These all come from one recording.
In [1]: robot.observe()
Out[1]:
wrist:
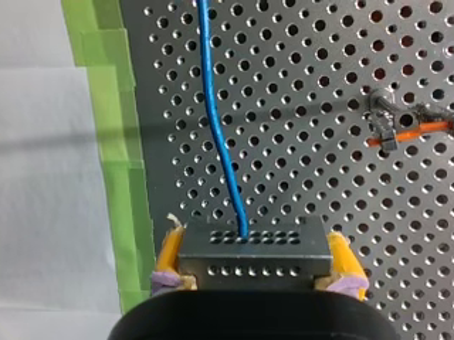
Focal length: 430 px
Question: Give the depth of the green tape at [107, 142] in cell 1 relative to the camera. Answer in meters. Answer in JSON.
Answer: {"result_m": 0.382}

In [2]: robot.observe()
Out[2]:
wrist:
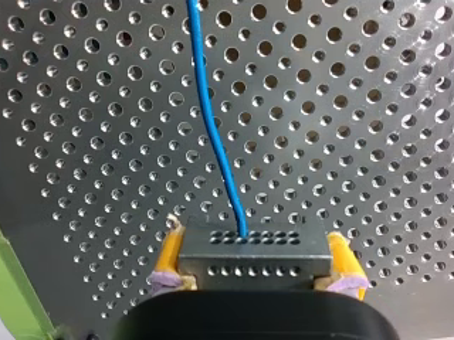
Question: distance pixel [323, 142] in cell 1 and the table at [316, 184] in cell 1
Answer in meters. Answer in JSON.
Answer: {"result_m": 0.035}

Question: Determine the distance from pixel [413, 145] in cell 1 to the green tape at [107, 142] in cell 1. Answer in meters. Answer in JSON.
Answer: {"result_m": 0.254}

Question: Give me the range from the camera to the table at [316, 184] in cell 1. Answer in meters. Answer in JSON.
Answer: {"result_m": 0.343}

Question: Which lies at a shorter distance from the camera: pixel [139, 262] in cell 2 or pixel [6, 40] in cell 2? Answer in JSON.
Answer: {"result": "pixel [6, 40] in cell 2"}

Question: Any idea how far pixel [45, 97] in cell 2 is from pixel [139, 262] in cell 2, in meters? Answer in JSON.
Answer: {"result_m": 0.139}

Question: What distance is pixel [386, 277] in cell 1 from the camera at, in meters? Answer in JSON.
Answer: {"result_m": 0.347}

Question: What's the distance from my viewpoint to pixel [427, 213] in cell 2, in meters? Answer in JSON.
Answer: {"result_m": 0.294}

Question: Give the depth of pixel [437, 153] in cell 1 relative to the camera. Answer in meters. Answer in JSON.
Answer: {"result_m": 0.316}

